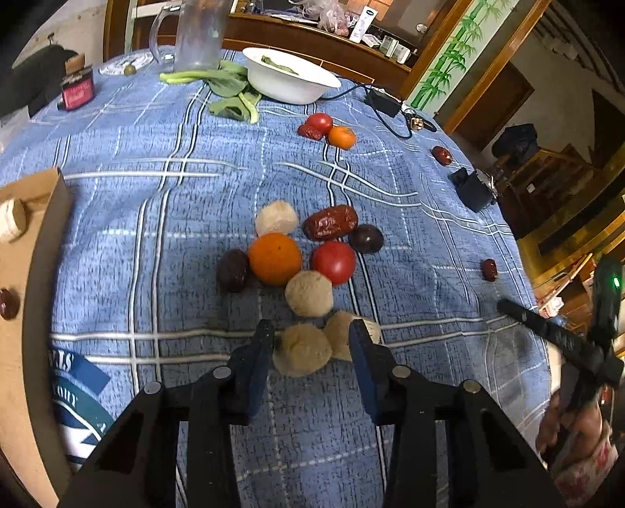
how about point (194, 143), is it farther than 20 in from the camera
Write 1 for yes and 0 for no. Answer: 0
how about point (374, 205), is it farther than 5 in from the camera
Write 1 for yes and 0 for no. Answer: 1
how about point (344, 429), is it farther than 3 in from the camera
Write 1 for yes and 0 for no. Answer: 1
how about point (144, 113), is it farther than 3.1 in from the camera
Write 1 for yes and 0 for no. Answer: 1
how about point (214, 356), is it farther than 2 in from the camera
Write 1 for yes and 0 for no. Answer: 1
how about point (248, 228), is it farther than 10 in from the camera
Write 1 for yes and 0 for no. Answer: 0
